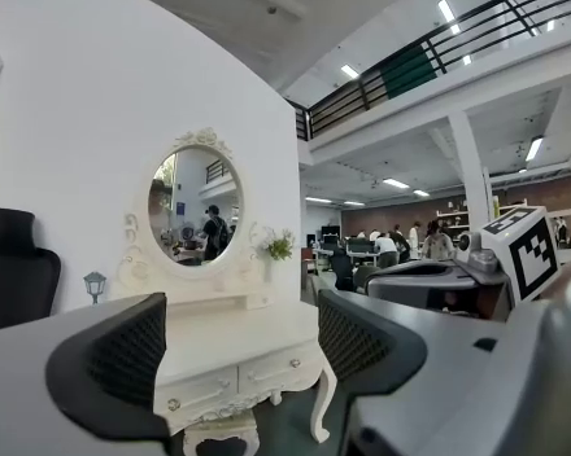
Could you estimate how far the spot at column 405, row 214 is from the camera? Reply in plain English.
=> It's roughly 610 centimetres from the lens.
Which is closest to the camera between the spot at column 397, row 219 and the spot at column 256, row 21? Reply in plain English.
=> Closer: the spot at column 256, row 21
For this image, is the camera closer to the spot at column 234, row 201 or not, when compared with the spot at column 300, row 57? (Y/N)
=> Y
Identify whichever of the spot at column 318, row 128 and the spot at column 116, row 270 lies farther from the camera. Reply in plain English.
=> The spot at column 318, row 128 is deeper.
